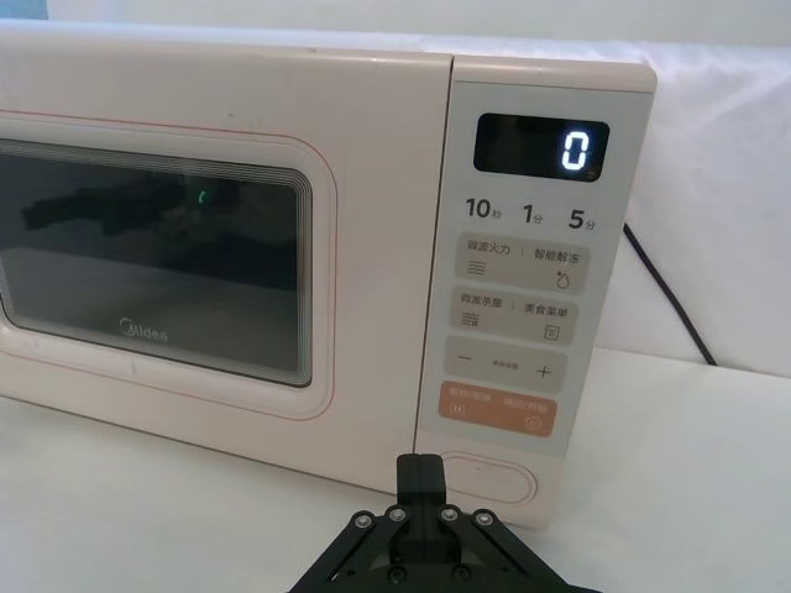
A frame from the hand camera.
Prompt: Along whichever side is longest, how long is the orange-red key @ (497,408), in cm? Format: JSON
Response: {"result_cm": 6.0}

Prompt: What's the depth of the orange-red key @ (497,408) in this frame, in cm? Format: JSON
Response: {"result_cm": 25.5}

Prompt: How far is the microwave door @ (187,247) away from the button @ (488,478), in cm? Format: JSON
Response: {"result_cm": 21.5}

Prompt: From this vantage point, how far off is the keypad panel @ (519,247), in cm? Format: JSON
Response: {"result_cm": 22.2}

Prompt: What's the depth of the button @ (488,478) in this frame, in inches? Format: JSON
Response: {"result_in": 10.7}

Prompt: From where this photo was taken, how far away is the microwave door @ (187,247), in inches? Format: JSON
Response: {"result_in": 10.9}

